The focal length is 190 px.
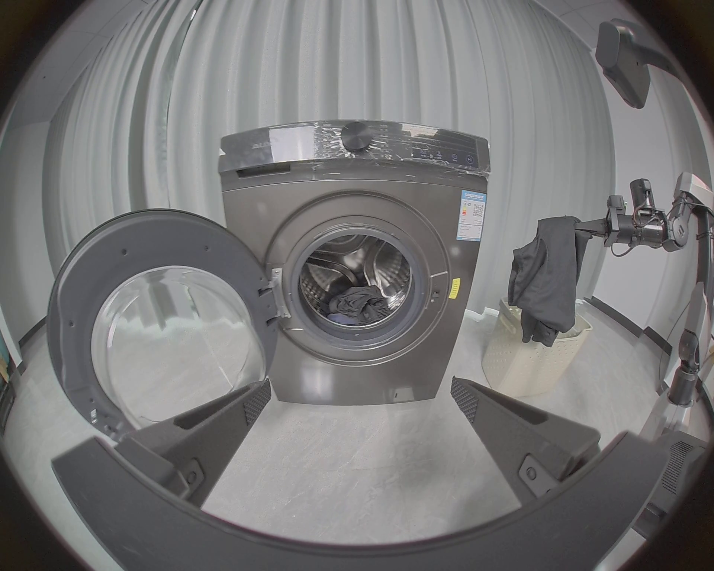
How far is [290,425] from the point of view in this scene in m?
0.566

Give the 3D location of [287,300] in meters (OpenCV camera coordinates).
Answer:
(-0.176, 0.039, 0.468)

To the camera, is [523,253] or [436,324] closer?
[523,253]

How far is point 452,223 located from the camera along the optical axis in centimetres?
39.2

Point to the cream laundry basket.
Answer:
[531, 365]

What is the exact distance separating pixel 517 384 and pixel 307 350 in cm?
81.5

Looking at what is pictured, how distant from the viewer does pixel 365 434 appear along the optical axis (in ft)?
1.803

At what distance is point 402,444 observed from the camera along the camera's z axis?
511mm

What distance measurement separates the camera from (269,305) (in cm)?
41.1

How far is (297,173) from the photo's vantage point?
0.341 m

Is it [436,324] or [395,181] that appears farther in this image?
[436,324]

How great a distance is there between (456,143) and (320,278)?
63.6 cm

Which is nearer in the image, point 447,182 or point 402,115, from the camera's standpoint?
point 447,182

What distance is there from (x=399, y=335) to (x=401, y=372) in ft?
0.508

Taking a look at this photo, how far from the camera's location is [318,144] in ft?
1.044

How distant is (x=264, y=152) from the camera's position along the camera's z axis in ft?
1.035

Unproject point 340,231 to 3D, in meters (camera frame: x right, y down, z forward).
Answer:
(-0.035, -0.112, 0.397)

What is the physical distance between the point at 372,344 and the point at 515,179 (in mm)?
1259
